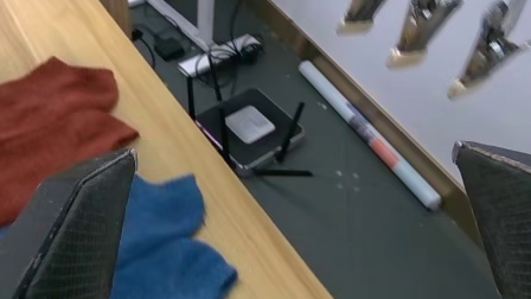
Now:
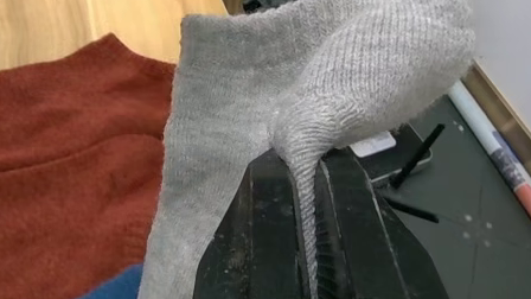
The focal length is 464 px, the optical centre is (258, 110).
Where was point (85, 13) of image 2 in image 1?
[27, 48]
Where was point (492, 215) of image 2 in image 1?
[356, 167]
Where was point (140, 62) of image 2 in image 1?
[77, 70]
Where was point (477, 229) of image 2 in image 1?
[347, 180]
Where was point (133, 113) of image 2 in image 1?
[80, 99]
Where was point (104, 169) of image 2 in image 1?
[72, 130]
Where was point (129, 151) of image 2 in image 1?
[84, 119]
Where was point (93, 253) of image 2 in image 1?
hidden
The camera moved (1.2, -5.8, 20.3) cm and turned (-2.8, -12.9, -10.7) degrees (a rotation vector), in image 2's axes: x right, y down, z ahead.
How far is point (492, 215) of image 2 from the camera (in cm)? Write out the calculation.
Same point in image 1: (356, 167)
Lens distortion: small
With the camera's turn undone = (356, 167) rotated by (2.8, 12.9, 10.7) degrees = (460, 176)
Shift in y = 176 − 215 = -39 px
Pixels from centre = 176 − 110 = 66 px
Depth = (focal length × move down − pixels from centre × move ahead) ÷ shift = (464 × (-5.8) − 66 × 20.3) ÷ (-39) = (-2691.2 − 1339.8) ÷ (-39) = -4031 ÷ (-39) = 103.4 cm
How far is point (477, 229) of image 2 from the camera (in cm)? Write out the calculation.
Same point in image 1: (347, 180)
Lens distortion: small
With the camera's turn undone = (347, 180) rotated by (2.8, 12.9, 10.7) degrees = (447, 187)
Shift in y = 187 − 229 = -42 px
Pixels from centre = 187 − 110 = 77 px
Depth = (focal length × move down − pixels from centre × move ahead) ÷ shift = (464 × (-5.8) − 77 × 20.3) ÷ (-42) = (-2691.2 − 1563.1) ÷ (-42) = -4254.3 ÷ (-42) = 101.3 cm
